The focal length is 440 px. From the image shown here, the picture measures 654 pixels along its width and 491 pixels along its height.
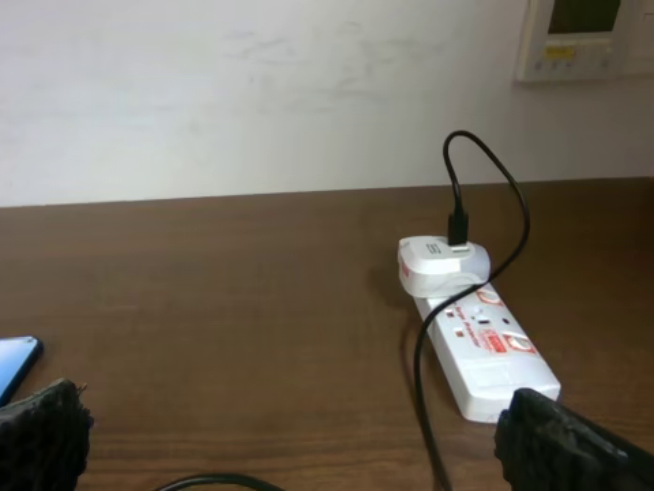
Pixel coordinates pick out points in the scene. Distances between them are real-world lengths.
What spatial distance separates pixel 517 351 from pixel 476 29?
0.410 meters

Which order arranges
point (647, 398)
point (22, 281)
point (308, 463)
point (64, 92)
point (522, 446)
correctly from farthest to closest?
1. point (64, 92)
2. point (22, 281)
3. point (647, 398)
4. point (308, 463)
5. point (522, 446)

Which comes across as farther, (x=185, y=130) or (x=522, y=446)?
(x=185, y=130)

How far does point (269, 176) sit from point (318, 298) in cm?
25.4

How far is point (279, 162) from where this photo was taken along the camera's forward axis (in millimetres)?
601

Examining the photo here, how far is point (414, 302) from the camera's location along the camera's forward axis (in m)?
0.396

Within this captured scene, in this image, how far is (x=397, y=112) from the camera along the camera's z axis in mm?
585

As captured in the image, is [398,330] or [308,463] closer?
[308,463]

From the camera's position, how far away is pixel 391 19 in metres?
0.530

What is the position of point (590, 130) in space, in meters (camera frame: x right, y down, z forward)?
(0.361, -0.158, 0.629)

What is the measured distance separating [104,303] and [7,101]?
323 mm

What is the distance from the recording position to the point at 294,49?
533mm

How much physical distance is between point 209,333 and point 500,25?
19.47 inches

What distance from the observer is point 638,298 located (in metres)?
0.415

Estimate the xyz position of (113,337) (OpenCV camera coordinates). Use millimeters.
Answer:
(-180, 78, 361)

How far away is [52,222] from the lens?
1.787ft

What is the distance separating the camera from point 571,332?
374 mm

